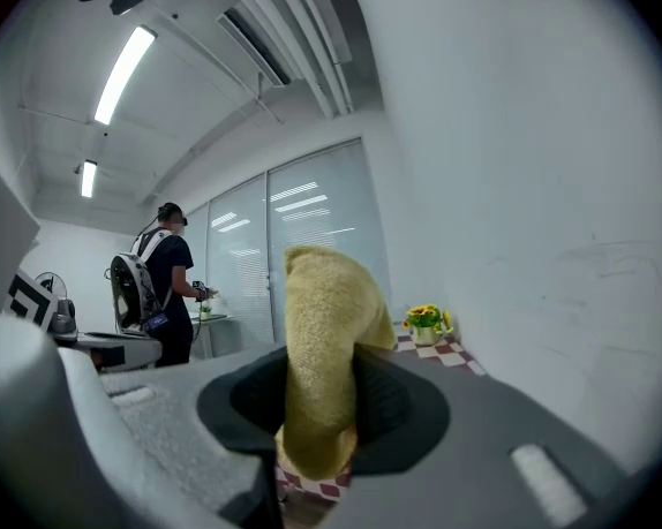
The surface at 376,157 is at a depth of 53.1 in.
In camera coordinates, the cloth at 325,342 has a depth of 3.3 in.
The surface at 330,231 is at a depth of 57.6 in.
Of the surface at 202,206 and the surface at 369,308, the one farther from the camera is the surface at 202,206.
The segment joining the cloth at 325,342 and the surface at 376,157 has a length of 64.9 in.
